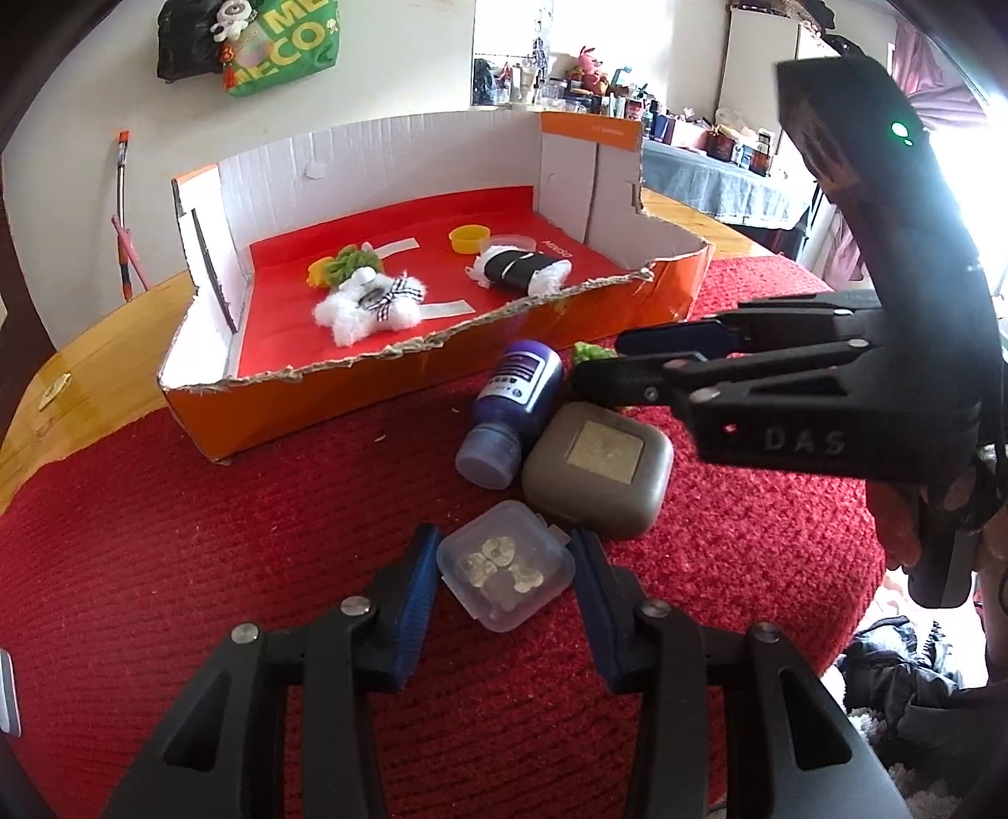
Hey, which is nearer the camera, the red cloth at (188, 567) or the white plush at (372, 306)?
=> It looks like the red cloth is nearer.
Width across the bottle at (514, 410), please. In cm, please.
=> Looks like 2.6 cm.
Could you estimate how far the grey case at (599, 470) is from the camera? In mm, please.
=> Roughly 123 mm from the viewpoint.
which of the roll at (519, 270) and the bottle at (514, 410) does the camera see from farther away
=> Farther: the roll
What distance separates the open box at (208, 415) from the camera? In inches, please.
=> Maybe 4.6 in.
